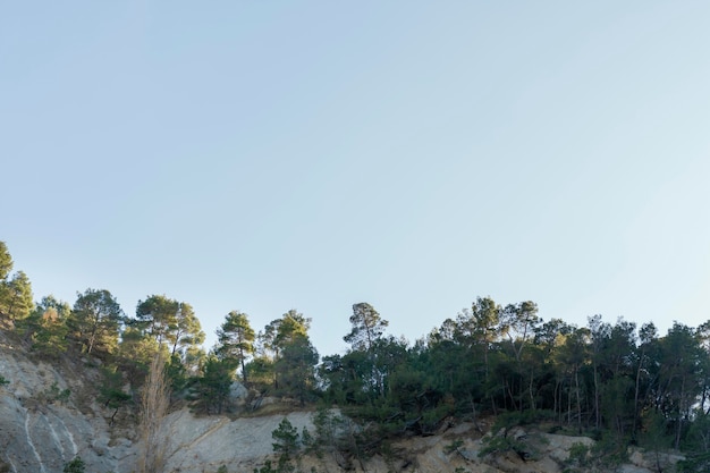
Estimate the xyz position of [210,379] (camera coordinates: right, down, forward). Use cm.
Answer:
(-1443, 1426, 5650)

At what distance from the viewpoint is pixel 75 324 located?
64812mm

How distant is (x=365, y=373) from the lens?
57469 millimetres

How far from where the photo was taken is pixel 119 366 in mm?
64938

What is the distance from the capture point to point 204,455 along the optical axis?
5069 centimetres

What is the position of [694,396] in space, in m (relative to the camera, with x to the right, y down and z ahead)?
(27.56, 12.98, 45.94)

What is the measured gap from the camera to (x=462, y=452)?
45.6 metres

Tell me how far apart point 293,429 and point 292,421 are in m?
8.56

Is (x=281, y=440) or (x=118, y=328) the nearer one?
(x=281, y=440)

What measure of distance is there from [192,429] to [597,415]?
121 ft

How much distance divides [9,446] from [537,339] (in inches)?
1820

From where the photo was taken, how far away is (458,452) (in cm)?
4522

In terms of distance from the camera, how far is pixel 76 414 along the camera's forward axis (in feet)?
175

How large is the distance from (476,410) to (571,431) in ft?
30.3

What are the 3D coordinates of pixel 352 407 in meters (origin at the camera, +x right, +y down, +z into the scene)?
(-0.25, 14.97, 49.50)

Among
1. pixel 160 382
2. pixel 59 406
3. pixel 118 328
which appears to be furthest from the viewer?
pixel 118 328

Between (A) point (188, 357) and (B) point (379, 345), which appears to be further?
(A) point (188, 357)

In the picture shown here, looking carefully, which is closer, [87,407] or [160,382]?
[160,382]

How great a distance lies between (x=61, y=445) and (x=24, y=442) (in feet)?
12.4

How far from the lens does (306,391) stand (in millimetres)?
56938

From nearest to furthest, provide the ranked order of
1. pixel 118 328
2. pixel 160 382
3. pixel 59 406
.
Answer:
pixel 160 382
pixel 59 406
pixel 118 328

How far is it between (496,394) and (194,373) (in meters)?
36.6

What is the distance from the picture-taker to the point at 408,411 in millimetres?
50125
